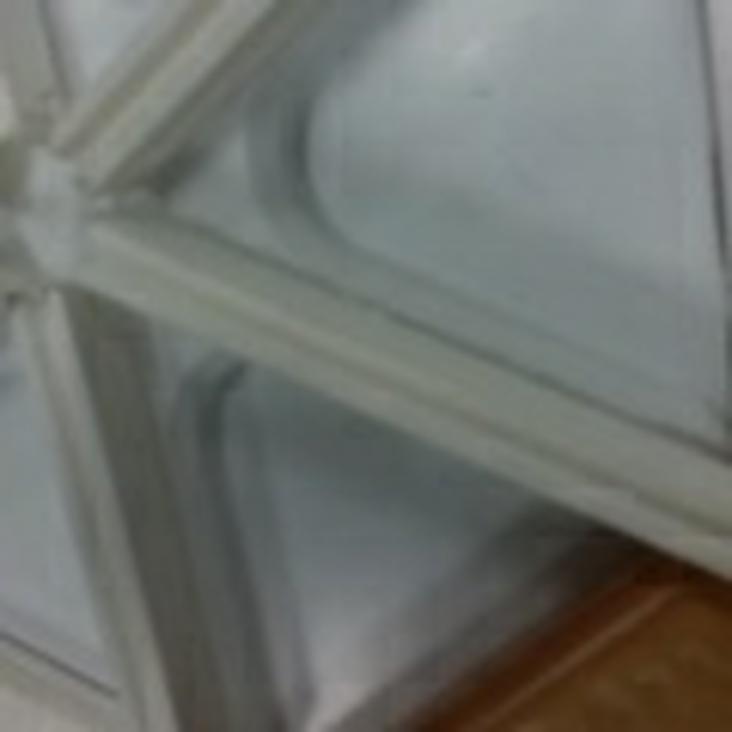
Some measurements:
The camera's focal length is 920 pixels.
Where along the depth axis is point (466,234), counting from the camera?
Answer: Roughly 10.9 centimeters.
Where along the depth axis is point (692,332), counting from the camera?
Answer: Roughly 10.4 centimeters.
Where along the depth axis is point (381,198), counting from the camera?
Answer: Roughly 11.1 centimeters.
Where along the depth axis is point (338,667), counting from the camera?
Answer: Roughly 13.4 centimeters.
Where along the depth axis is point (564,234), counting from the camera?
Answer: Roughly 10.6 centimeters.
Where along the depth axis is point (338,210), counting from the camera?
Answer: Roughly 11.2 centimeters.
